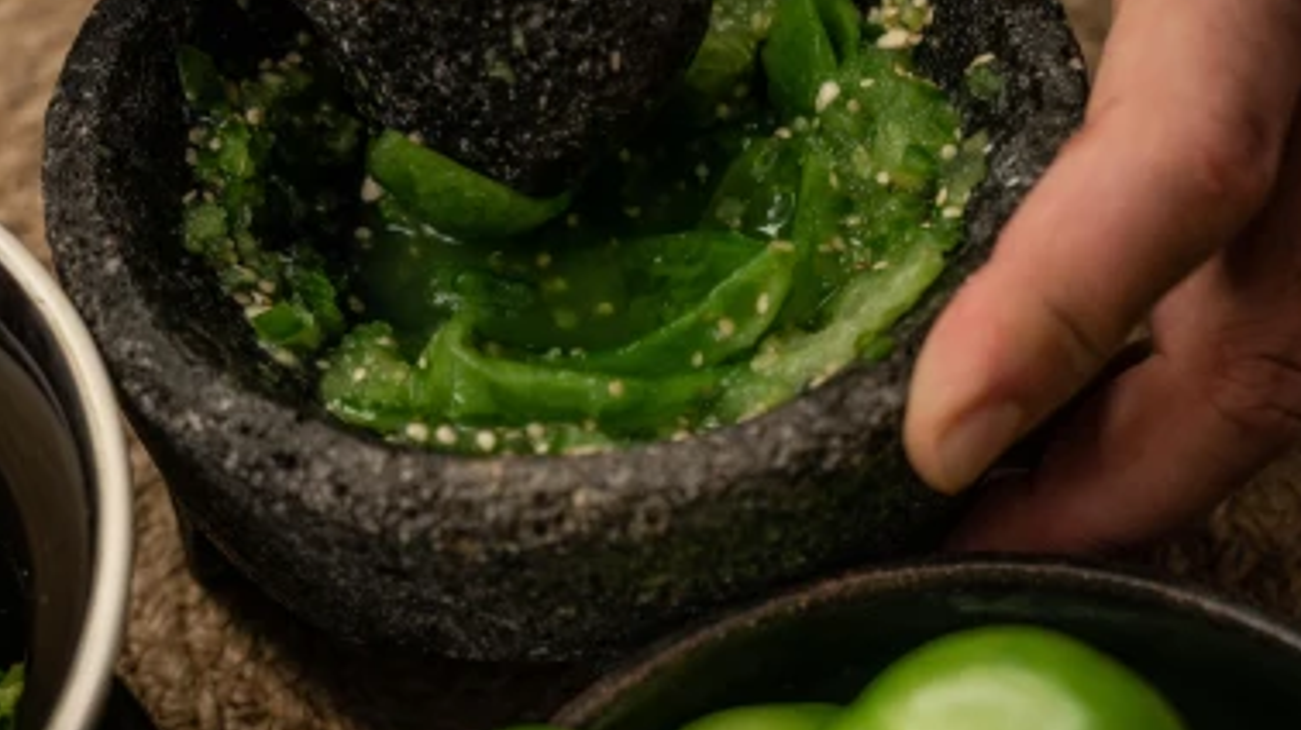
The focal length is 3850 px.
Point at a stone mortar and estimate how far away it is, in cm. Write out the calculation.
Position in the image: (542, 507)
Opposite edges: (170, 476), (1079, 53)
Apparent span = sqrt((1079 - 170)^2 + (476 - 53)^2) = 1003 px
Real span ≈ 14.4 cm
Depth = focal length * real span / apparent span = 3850 * 14.4 / 1003 = 55.3 cm
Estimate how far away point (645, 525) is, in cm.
53.2
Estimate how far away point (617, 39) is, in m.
0.573
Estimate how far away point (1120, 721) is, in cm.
46.8
